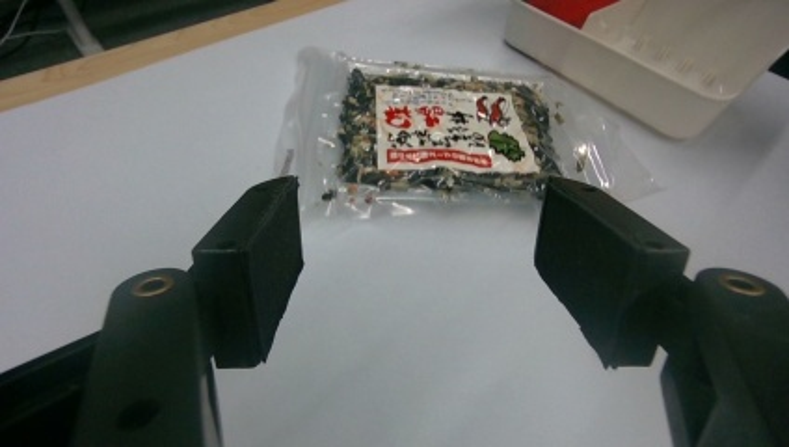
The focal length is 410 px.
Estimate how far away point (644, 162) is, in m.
0.344
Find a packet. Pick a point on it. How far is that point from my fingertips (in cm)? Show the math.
Where the fingertips would meet: pixel (412, 206), depth ≈ 10.8 cm
Packet: pixel (406, 135), depth ≈ 30.6 cm
Ahead = object depth − fingertip depth = 30.6 − 10.8 = 19.8 cm
Right of the fingertips ≈ 0.4 cm
Down from the fingertips ≈ -6.3 cm
Distance = √(ahead² + right² + down²) = √(19.8² + 0.4² + (-6.3)²) = 20.8 cm
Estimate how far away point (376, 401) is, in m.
0.207
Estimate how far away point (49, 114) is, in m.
0.305
